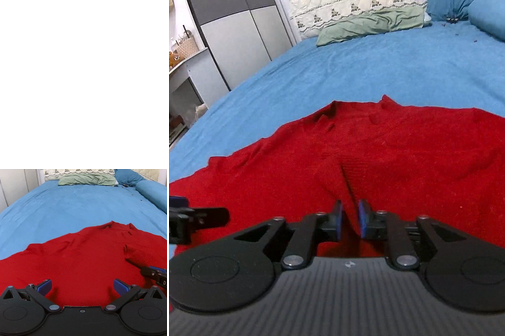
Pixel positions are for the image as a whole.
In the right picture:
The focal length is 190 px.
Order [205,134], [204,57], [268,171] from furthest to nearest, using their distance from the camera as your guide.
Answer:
1. [204,57]
2. [205,134]
3. [268,171]

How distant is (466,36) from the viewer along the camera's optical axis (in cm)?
48.8

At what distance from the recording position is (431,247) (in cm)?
6.2

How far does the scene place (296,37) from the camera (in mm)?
1485

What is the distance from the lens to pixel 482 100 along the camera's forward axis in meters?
0.21

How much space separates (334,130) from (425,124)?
112 mm

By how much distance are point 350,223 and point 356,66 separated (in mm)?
451

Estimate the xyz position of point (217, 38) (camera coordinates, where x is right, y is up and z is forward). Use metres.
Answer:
(-0.748, 0.770, 0.792)

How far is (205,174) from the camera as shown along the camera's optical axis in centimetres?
30.0

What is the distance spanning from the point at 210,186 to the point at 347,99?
0.27 metres

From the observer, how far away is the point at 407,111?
0.769ft

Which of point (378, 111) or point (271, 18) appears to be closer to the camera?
point (378, 111)

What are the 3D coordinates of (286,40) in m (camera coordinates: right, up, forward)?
(-0.484, 1.162, 1.422)

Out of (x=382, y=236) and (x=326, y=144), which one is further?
(x=326, y=144)

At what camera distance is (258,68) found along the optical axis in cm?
117.2

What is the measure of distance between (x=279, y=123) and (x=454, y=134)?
28.9cm

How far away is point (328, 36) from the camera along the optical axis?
90.5cm
